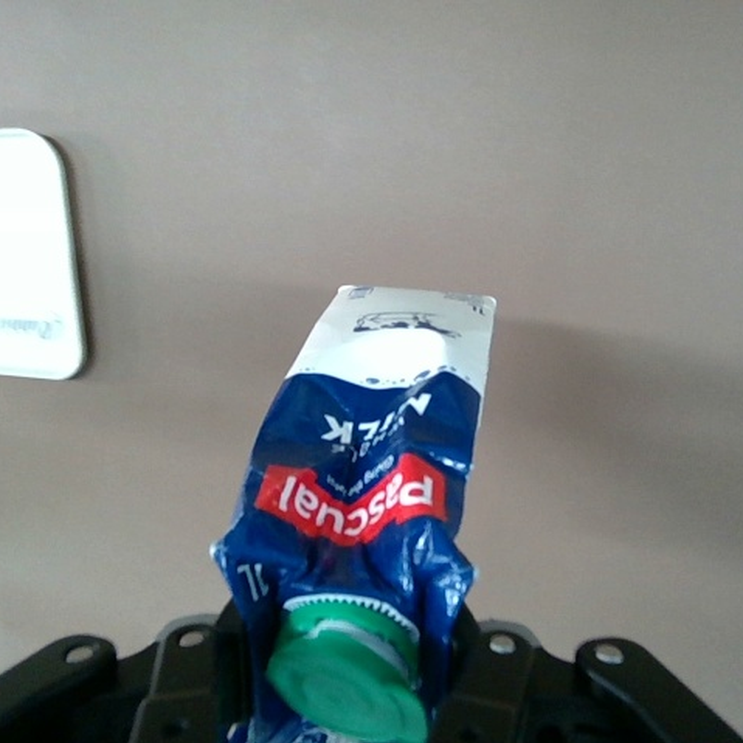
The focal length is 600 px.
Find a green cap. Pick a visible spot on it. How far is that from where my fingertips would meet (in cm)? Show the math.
Where the fingertips would meet: at (356, 593), depth ≈ 16.4 cm
Green cap: at (342, 666), depth ≈ 11.3 cm
Forward = object depth − fingertip depth = 11.3 − 16.4 = -5.1 cm
Right of the fingertips ≈ 0.1 cm
Down from the fingertips ≈ -0.5 cm
Total distance = √(forward² + right² + down²) = √((-5.1)² + 0.1² + (-0.5)²) = 5.1 cm
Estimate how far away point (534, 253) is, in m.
0.439
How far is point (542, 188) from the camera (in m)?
0.427
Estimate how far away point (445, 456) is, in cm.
15.0
